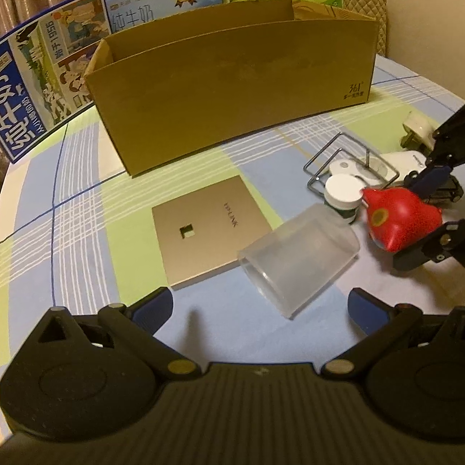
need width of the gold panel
8.9 centimeters
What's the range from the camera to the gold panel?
21.2 centimeters
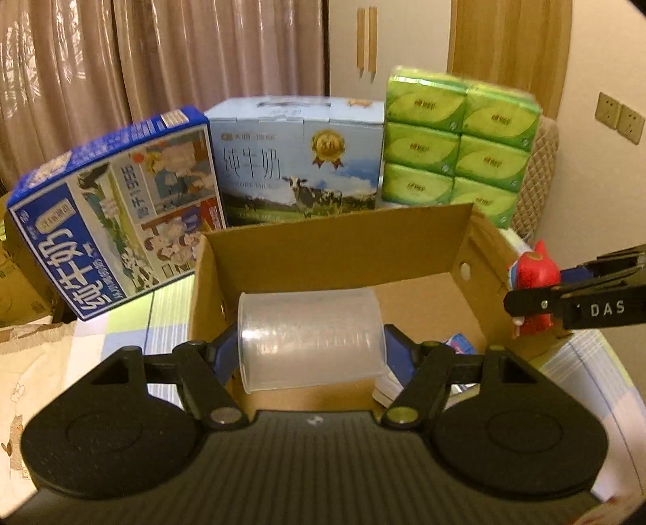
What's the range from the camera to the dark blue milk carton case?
30.7 centimeters
